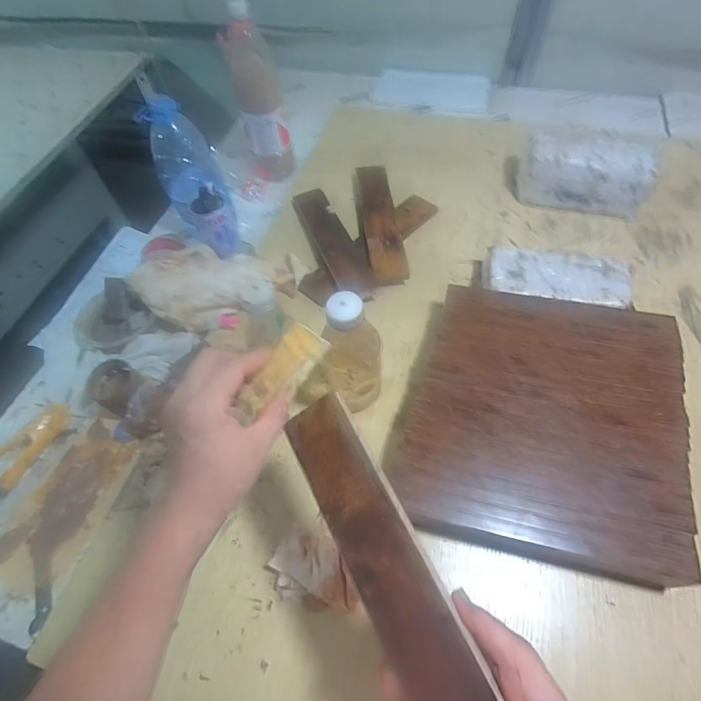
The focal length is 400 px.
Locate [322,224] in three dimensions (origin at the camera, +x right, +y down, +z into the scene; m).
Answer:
(-0.052, -0.231, 0.742)

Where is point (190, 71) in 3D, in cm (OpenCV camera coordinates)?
(-50.4, -88.2, 127.2)

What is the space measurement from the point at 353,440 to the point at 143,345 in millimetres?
452

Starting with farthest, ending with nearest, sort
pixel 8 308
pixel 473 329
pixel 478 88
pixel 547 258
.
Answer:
pixel 8 308
pixel 478 88
pixel 547 258
pixel 473 329

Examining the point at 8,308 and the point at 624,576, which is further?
the point at 8,308

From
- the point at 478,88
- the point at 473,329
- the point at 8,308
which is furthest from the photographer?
the point at 8,308

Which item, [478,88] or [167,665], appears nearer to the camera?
[167,665]

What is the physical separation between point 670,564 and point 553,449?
14.6 cm

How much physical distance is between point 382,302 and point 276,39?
36.30 inches

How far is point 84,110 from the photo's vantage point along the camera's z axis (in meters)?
1.099

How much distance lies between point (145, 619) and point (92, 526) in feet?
1.063

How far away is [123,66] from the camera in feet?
3.879

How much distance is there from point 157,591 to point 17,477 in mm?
433

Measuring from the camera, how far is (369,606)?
0.308 meters

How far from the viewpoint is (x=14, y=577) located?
1.614 ft

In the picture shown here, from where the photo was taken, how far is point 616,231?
750 mm

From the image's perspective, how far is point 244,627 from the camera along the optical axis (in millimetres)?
441

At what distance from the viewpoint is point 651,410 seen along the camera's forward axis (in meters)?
0.488

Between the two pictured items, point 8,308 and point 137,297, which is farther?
point 8,308

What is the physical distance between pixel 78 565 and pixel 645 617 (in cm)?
65.0

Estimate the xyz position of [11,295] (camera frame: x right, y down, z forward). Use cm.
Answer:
(-105.6, -17.1, 125.4)

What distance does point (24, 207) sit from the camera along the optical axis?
4.010 feet

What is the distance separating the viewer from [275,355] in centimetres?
32.7
